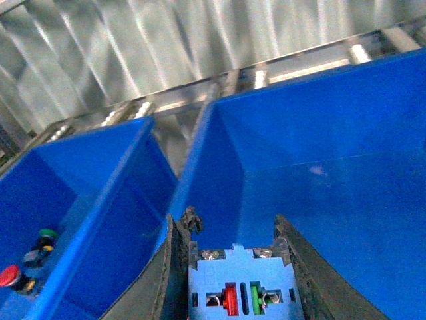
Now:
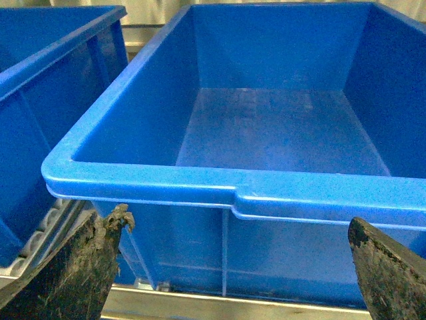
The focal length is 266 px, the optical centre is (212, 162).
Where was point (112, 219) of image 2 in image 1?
on the gripper
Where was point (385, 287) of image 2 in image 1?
on the gripper
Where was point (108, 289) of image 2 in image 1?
on the gripper
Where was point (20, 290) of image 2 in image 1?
on the gripper
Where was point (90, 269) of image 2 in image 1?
on the gripper
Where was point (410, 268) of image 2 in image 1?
on the gripper
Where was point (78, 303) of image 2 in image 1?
on the gripper
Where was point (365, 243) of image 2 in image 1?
on the gripper
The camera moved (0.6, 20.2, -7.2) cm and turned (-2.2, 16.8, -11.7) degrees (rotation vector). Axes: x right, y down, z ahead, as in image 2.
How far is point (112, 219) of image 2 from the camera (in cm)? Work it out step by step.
In image 1: it moves with the camera, so can't triangulate
Depth ~ 9.2 cm
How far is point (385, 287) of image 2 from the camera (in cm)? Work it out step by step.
In image 1: it moves with the camera, so can't triangulate
Depth ~ 7.9 cm
